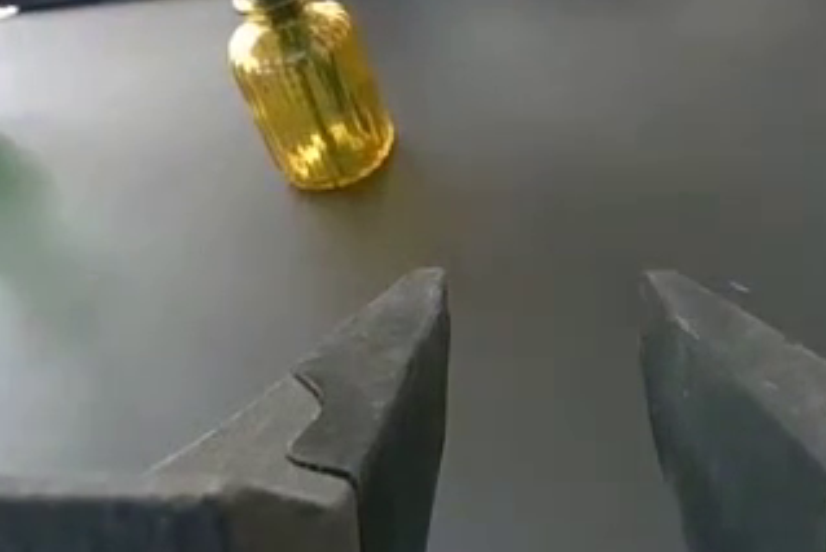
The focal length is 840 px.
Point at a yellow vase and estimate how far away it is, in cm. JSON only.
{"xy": [314, 81], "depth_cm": 37.2}
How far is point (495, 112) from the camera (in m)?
0.44
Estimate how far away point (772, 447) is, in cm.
6.8
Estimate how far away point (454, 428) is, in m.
0.30
